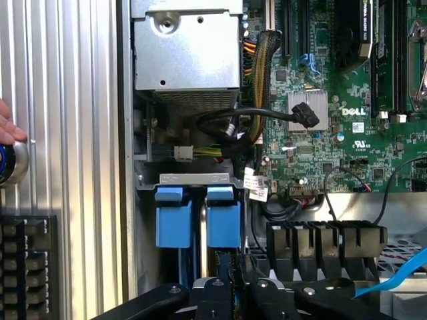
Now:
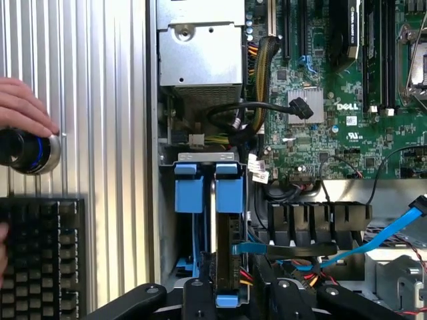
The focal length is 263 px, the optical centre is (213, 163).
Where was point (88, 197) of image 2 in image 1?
[61, 212]
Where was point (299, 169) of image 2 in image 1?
[301, 181]
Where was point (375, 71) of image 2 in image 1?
[387, 72]
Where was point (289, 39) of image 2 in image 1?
[289, 34]
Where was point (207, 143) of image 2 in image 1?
[197, 155]
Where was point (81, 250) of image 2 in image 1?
[53, 274]
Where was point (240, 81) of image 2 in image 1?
[237, 85]
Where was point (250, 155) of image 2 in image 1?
[246, 168]
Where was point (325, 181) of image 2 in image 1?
[329, 195]
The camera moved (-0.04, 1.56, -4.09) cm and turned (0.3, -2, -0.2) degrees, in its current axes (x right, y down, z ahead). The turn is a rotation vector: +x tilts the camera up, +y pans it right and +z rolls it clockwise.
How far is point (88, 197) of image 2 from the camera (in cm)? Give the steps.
In image 1: (61, 212)
Lens distortion: small
Without the rotation = (61, 212) rotated by (-0.3, 2, 0.2) degrees = (73, 212)
Disparity in x = 73 - 88 = -15 px
Pixels from centre = 73 - 213 = -140 px
Depth = (focal length × move right - pixels from centre × move ahead) / disparity = (263 × (-0.04) - (-140) × (-4.09)) / (-15) = (-10.52 - 572.6) / (-15) = -583.12 / (-15) = 38.9 cm
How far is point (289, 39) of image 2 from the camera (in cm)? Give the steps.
In image 1: (289, 34)
Lens distortion: small
Without the rotation = (289, 34) rotated by (-0.3, 2, 0.2) degrees = (299, 35)
Disparity in x = 299 - 289 = 10 px
Pixels from centre = 299 - 213 = 86 px
Depth = (focal length × move right - pixels from centre × move ahead) / disparity = (263 × (-0.04) - 86 × (-4.09)) / 10 = (-10.52 - (-351.74)) / 10 = 341.22 / 10 = 34.1 cm
